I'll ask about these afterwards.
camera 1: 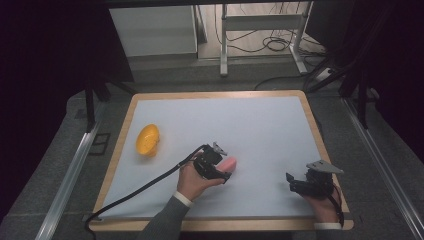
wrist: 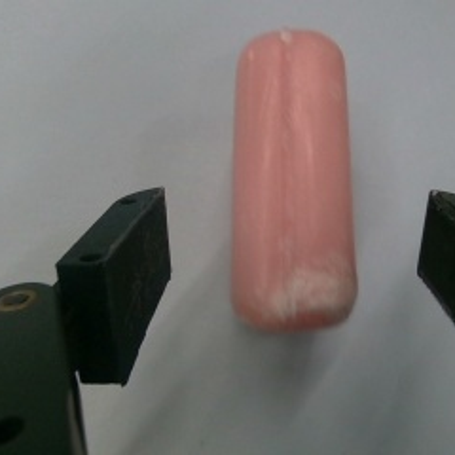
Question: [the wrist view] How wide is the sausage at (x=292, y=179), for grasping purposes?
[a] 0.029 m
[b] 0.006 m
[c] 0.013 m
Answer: [a] 0.029 m

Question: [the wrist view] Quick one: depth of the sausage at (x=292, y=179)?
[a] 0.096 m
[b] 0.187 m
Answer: [a] 0.096 m

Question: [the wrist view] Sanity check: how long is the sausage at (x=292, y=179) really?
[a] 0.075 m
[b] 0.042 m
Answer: [a] 0.075 m

